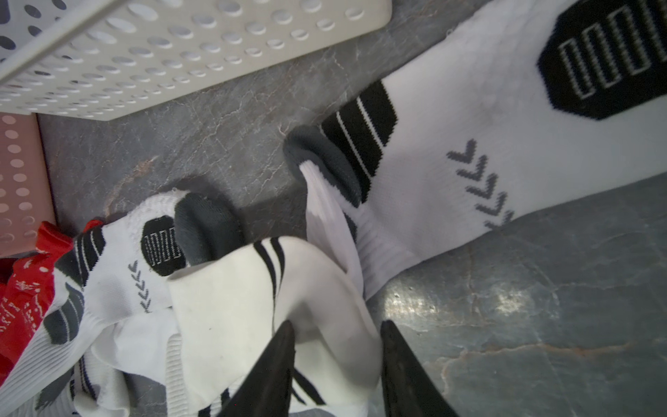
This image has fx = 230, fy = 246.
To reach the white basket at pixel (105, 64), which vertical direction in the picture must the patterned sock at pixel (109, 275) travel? Up
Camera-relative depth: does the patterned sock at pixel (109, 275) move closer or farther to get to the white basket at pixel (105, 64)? Closer
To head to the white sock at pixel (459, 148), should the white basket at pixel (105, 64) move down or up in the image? Down
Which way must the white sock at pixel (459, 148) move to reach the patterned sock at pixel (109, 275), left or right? Left
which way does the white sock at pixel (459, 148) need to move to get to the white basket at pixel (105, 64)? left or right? Left
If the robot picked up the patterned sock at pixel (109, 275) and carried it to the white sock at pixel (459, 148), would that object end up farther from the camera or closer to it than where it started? Closer
